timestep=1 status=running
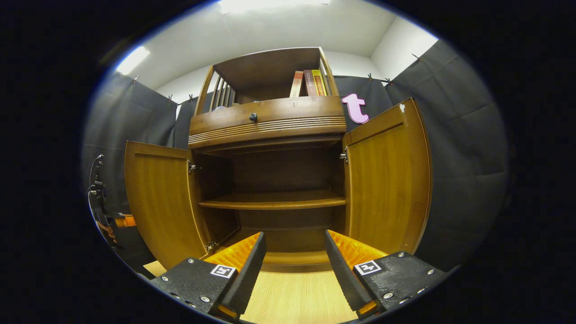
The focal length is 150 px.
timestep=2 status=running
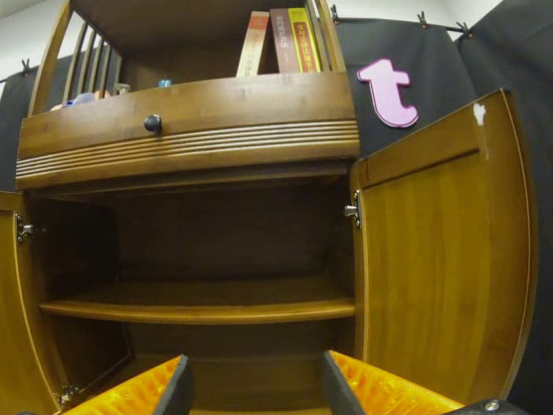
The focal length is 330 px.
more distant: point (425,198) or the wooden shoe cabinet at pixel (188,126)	The wooden shoe cabinet at pixel (188,126)
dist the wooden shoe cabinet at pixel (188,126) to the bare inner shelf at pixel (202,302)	0.353 m
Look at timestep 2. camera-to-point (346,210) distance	0.458 m
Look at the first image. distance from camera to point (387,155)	0.226 m
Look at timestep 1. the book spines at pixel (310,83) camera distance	0.604 m
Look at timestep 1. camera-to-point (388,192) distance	0.227 m
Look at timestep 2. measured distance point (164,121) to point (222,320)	0.350 m
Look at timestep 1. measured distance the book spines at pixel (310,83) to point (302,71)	0.116 m
